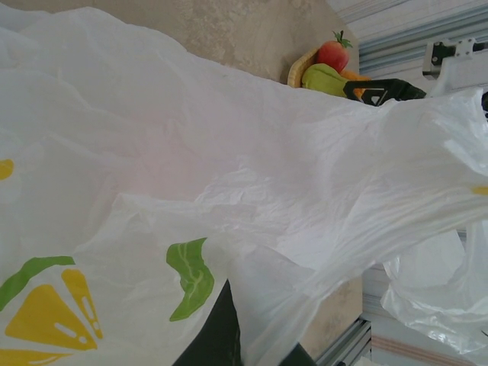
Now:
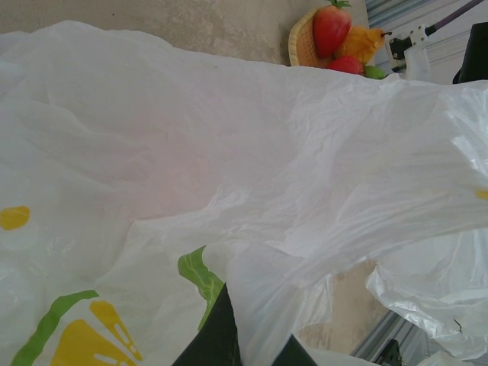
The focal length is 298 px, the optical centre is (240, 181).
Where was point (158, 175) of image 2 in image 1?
[160, 182]
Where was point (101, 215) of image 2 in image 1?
[105, 211]
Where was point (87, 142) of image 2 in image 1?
[103, 143]
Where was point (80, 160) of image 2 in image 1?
[94, 158]
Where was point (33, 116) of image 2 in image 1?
[60, 113]
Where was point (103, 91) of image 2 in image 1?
[123, 99]
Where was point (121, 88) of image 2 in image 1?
[140, 99]
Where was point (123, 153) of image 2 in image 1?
[132, 157]
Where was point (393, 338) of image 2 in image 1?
[343, 361]
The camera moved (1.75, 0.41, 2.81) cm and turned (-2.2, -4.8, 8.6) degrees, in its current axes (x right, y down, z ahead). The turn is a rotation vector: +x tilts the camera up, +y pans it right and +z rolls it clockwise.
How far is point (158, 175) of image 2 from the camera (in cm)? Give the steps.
Same point in image 1: (160, 182)
Lens distortion: small
Corrected for the turn = (160, 182) rotated by (2.2, 4.8, -8.6) degrees = (186, 181)
Shift in x = 186 - 158 = 28 px
Pixels from centre = 186 - 240 = -54 px
Depth = (focal length · move right - pixels from centre · move ahead) / shift = (298 · 1.75 - (-54) · 2.81) / 28 = (521.5 - (-151.74)) / 28 = 673.24 / 28 = 24.0 cm
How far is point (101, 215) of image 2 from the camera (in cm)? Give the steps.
Same point in image 1: (105, 211)
Lens distortion: small
Corrected for the turn = (105, 211) rotated by (2.2, 4.8, -8.6) degrees = (139, 216)
Shift in x = 139 - 101 = 38 px
Pixels from centre = 139 - 240 = -101 px
Depth = (focal length · move right - pixels from centre · move ahead) / shift = (298 · 1.75 - (-101) · 2.81) / 38 = (521.5 - (-283.81)) / 38 = 805.31 / 38 = 21.2 cm
